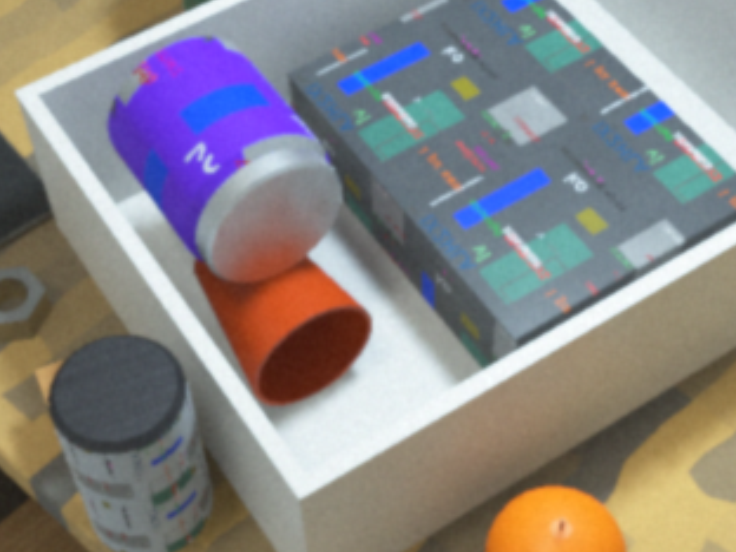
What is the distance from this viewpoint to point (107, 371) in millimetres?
708

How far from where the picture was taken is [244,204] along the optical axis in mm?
734

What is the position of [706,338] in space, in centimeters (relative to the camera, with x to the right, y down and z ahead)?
(18.6, 3.4, 81.6)

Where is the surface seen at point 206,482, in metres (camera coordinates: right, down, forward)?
(-0.084, 0.108, 0.773)

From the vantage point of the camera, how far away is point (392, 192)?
83.8 centimetres

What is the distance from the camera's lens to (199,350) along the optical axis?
0.716 m

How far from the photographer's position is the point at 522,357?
0.709 meters

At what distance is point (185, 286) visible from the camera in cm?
88.2

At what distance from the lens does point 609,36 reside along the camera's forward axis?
99.4 cm

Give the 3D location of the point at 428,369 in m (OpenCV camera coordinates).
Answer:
(0.034, 0.053, 0.844)

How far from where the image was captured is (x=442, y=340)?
0.855 meters

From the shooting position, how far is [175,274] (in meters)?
0.887
